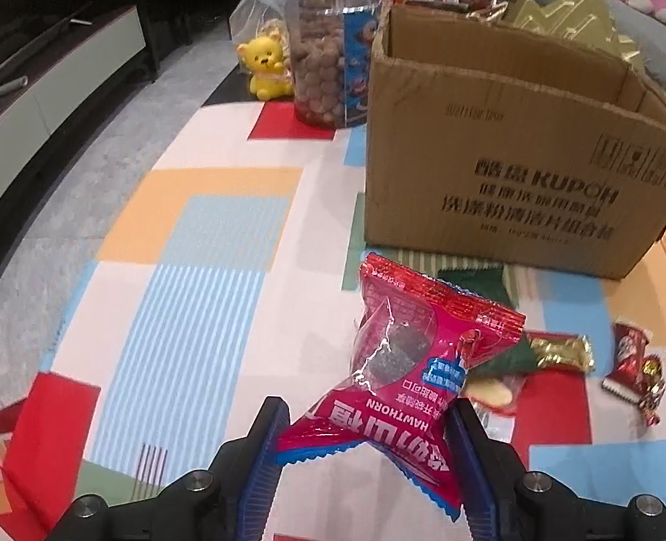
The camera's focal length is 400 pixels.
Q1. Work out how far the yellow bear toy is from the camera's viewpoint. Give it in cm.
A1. Approx. 43.8 centimeters.

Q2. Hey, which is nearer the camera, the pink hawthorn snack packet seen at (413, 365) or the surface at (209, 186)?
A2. The pink hawthorn snack packet seen at (413, 365).

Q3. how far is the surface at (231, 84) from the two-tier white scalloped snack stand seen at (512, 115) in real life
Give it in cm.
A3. No two-tier white scalloped snack stand in this image.

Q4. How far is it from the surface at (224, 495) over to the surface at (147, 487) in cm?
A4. Approx. 19.0 centimeters.

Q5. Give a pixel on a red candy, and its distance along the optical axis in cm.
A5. (631, 362), 21.7 centimeters

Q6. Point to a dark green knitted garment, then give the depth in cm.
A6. No dark green knitted garment in this image.

